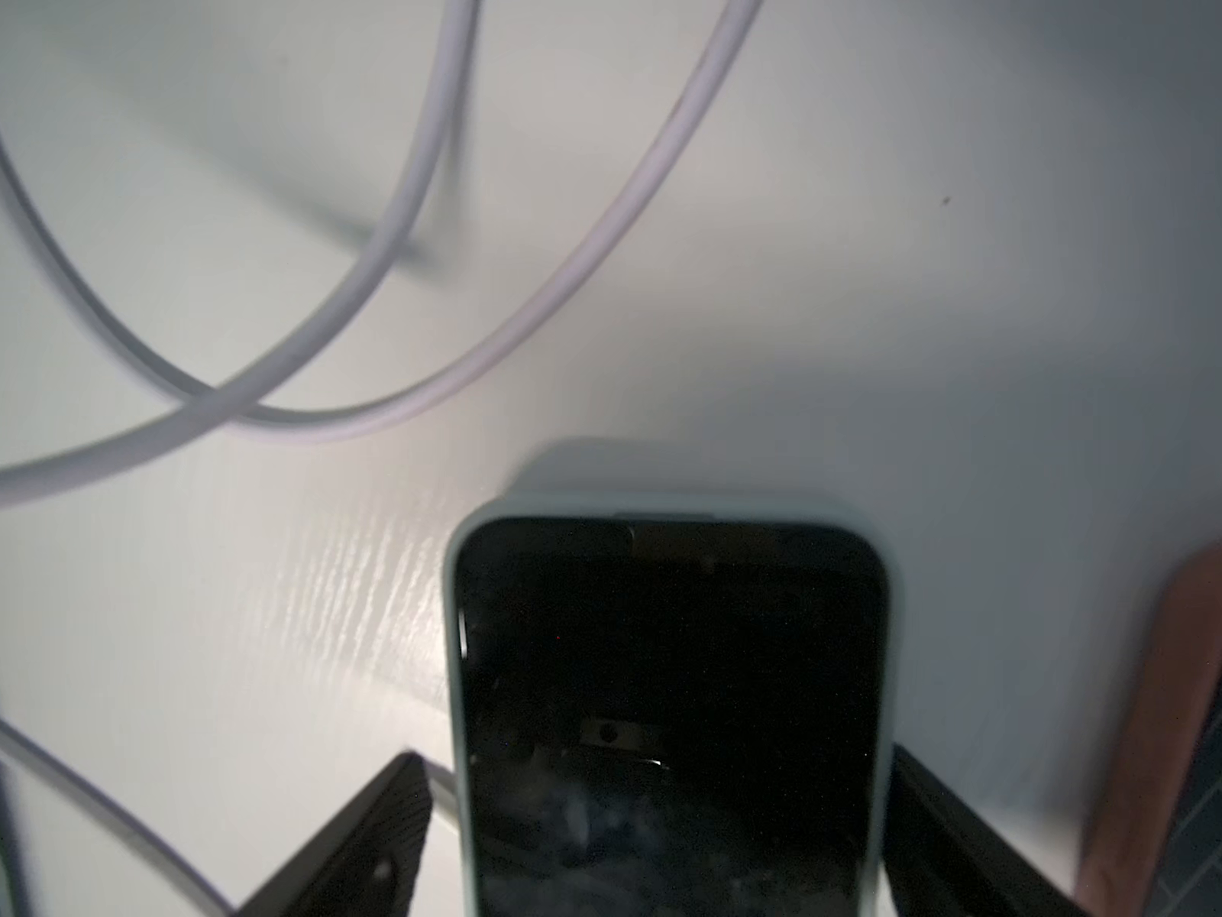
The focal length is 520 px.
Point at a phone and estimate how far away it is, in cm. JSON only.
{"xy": [671, 647], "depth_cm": 8.6}
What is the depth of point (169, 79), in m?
0.090
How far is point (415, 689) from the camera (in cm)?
10.6
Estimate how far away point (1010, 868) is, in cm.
6.6
